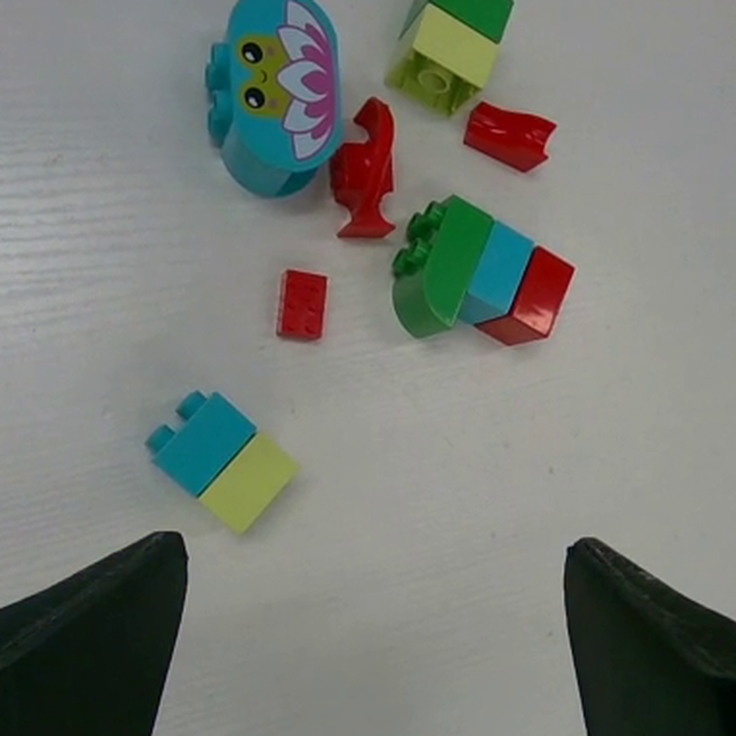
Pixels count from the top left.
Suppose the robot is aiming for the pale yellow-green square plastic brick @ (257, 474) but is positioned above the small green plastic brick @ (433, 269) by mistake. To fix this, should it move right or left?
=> left
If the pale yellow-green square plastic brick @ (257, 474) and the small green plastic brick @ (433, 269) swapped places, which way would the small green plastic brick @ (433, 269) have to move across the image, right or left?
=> left
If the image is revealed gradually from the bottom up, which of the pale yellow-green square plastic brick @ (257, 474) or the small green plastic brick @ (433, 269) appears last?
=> the small green plastic brick
